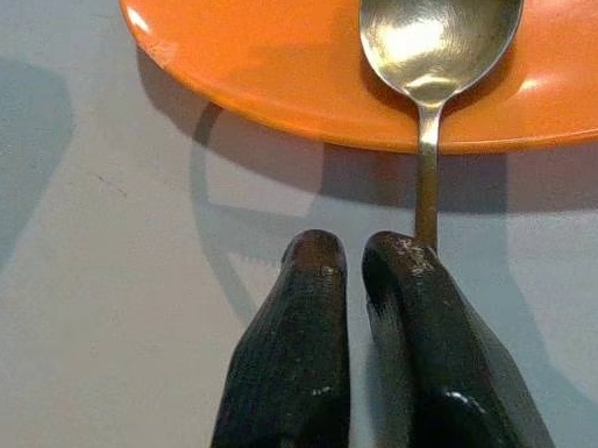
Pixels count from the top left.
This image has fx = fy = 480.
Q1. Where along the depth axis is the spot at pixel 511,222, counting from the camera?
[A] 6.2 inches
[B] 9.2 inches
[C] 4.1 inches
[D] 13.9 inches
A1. [C]

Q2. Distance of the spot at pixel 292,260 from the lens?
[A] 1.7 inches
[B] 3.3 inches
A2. [B]

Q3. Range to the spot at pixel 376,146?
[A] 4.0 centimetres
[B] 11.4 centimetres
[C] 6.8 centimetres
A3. [B]

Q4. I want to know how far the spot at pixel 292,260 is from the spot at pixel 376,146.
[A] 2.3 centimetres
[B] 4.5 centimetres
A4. [B]

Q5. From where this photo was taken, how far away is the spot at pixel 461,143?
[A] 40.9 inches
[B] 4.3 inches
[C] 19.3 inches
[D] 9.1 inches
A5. [B]

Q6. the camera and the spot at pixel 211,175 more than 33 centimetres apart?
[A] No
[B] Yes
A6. [A]

